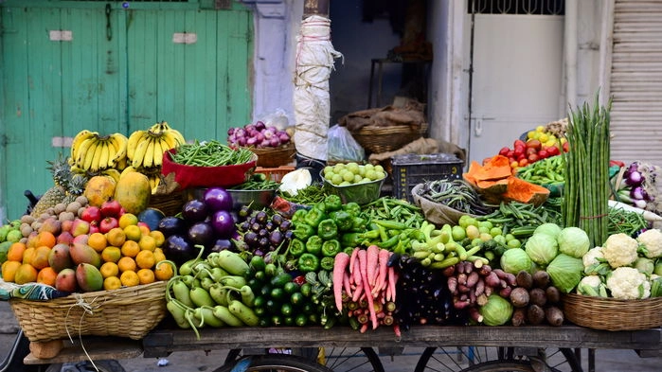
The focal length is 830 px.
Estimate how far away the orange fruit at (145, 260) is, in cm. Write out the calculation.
Edges: (135, 259), (155, 259)
Actual size ~ 10.4 cm
Size in pixels = 155 - 135 = 20 px
Depth = focal length * actual size / size in pixels = 830 * 10.4 / 20 = 431.6 cm
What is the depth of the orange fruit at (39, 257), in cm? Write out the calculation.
Edges: (41, 246), (41, 269)
Actual size ~ 11.4 cm
Size in pixels = 269 - 246 = 23 px
Depth = focal length * actual size / size in pixels = 830 * 11.4 / 23 = 411.4 cm
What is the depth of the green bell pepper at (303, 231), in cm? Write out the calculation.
Edges: (292, 231), (315, 231)
Actual size ~ 12.0 cm
Size in pixels = 315 - 292 = 23 px
Depth = focal length * actual size / size in pixels = 830 * 12.0 / 23 = 433.0 cm
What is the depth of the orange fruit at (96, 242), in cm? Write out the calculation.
Edges: (87, 242), (107, 242)
Actual size ~ 9.9 cm
Size in pixels = 107 - 87 = 20 px
Depth = focal length * actual size / size in pixels = 830 * 9.9 / 20 = 410.9 cm
